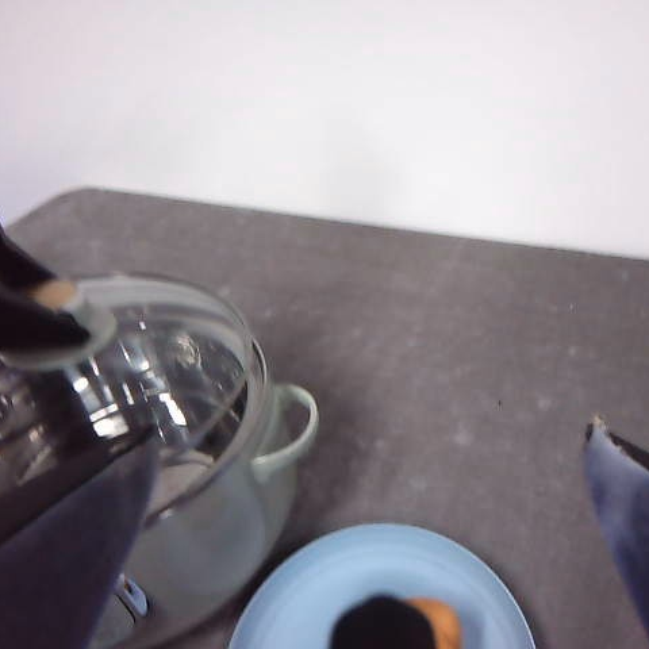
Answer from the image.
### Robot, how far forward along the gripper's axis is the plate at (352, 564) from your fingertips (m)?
~0.24 meters.

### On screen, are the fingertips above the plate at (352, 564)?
Yes.

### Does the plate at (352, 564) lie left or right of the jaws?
Left.

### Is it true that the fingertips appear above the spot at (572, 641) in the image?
Yes.

